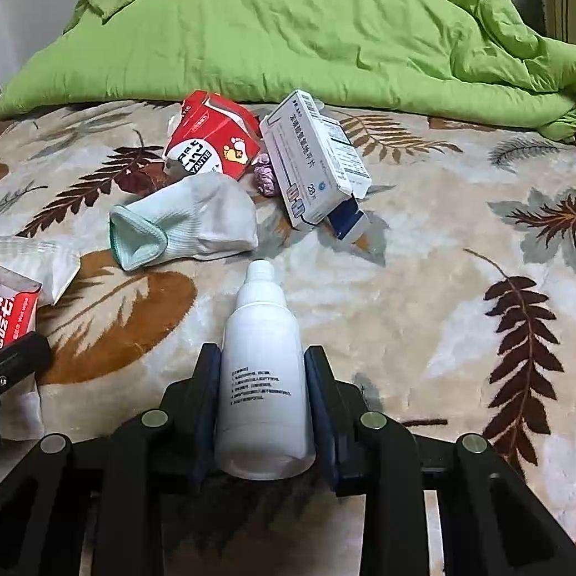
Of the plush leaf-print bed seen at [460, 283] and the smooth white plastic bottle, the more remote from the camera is the plush leaf-print bed.
